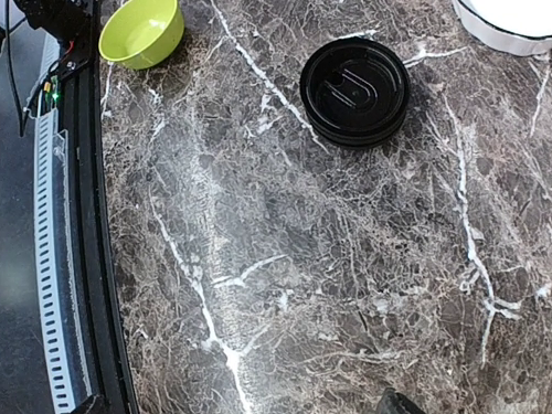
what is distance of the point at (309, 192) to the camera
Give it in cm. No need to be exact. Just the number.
33
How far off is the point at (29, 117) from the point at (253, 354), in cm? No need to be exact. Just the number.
49
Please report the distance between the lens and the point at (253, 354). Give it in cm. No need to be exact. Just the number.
30
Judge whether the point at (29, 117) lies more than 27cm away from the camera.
yes
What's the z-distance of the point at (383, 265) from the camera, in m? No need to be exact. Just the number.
0.29
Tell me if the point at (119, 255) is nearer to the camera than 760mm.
yes
